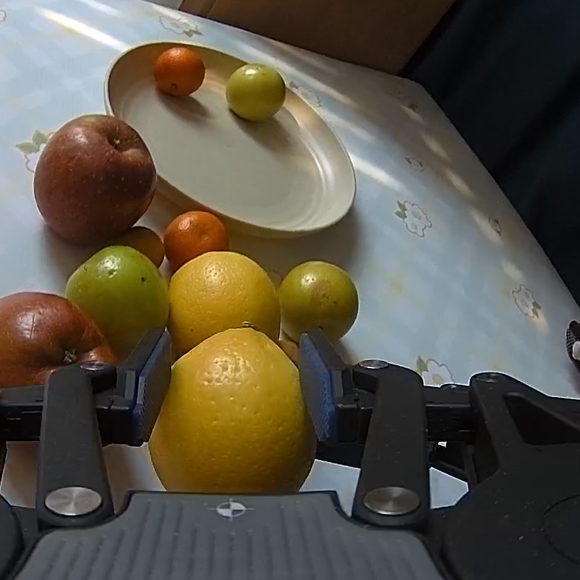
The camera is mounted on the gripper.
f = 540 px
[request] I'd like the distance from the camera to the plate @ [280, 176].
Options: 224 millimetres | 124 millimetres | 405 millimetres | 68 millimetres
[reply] 405 millimetres
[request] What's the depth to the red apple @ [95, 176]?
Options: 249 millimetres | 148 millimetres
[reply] 249 millimetres
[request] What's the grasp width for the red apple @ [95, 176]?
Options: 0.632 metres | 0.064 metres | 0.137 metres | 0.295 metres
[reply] 0.064 metres
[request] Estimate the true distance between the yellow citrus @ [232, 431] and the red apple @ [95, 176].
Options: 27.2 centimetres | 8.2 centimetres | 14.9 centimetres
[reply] 14.9 centimetres
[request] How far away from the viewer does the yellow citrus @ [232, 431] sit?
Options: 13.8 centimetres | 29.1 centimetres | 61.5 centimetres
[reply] 13.8 centimetres
